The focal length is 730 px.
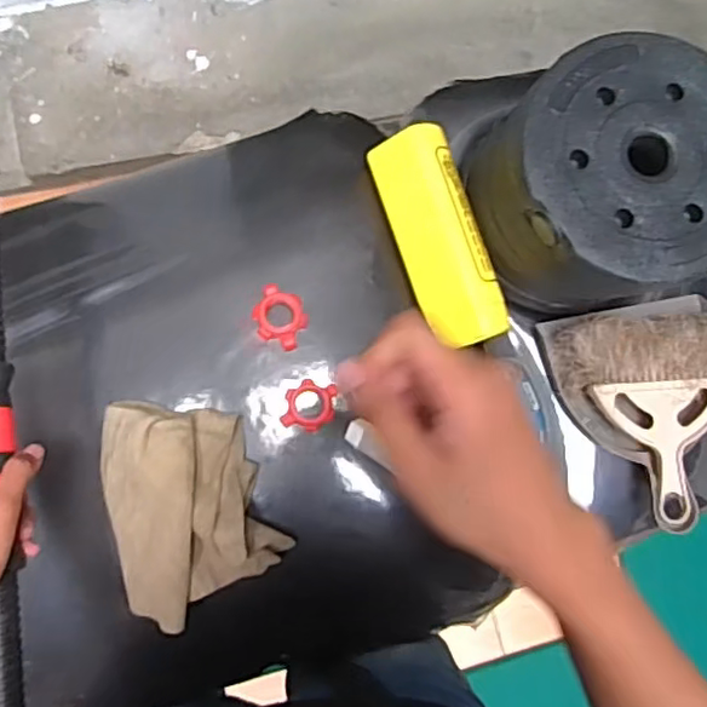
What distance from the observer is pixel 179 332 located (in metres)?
0.707

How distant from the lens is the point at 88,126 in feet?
3.936

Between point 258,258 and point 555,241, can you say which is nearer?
point 555,241

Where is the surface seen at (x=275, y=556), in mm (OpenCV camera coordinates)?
(-61, 159, 571)

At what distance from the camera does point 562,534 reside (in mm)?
305

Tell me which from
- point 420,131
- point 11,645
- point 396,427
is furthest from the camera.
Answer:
point 420,131

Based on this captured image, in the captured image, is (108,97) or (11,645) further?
(108,97)

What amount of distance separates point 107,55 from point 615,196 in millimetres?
1009

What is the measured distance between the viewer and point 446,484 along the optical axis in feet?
0.972

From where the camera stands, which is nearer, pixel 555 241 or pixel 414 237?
pixel 555 241

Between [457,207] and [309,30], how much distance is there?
2.607 feet

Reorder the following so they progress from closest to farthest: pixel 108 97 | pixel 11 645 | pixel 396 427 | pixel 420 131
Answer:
pixel 396 427 → pixel 11 645 → pixel 420 131 → pixel 108 97

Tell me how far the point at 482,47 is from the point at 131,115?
0.617 m

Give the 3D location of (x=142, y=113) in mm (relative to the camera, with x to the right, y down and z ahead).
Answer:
(-351, -400, 1212)

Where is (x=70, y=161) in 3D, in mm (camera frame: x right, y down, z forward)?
(-465, -316, 1199)

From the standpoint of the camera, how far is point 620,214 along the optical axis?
0.480 metres

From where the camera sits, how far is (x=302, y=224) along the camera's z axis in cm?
69.2

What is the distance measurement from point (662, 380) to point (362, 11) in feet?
2.942

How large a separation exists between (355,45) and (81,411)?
87.5 centimetres

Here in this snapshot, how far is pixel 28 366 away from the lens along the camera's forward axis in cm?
58.1

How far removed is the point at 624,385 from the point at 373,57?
2.778 feet

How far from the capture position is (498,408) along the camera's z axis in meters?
0.292

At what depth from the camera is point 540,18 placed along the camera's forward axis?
4.230 feet
